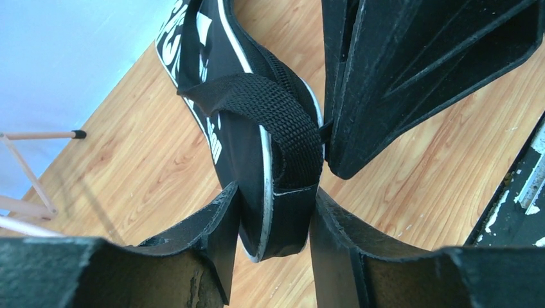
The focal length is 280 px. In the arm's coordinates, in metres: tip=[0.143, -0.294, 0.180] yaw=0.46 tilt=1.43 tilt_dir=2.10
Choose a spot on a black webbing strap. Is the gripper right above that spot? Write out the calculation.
Black webbing strap: at (276, 115)
Where the gripper would land: (274, 189)
Offset right in the picture ≈ 0.028 m
Offset up in the picture ≈ 0.000 m
Picture right, in the arm's axes = (cos(yaw), sin(yaw)) = (cos(0.46), sin(0.46)) = (0.896, 0.444)
Picture up, in the arm's axes = (-sin(yaw), cos(yaw)) = (-0.444, 0.896)
Move = offset right × picture right + offset up × picture up = 0.028 × (0.896, 0.444) + 0.000 × (-0.444, 0.896) = (0.025, 0.012) m
Target = tip + move = (0.143, -0.294) + (0.025, 0.012) = (0.168, -0.282) m
Distance to move = √(0.025² + 0.012²) = 0.028 m
Lined up (within 0.02 m)? 0.028 ≥ 0.02, so no
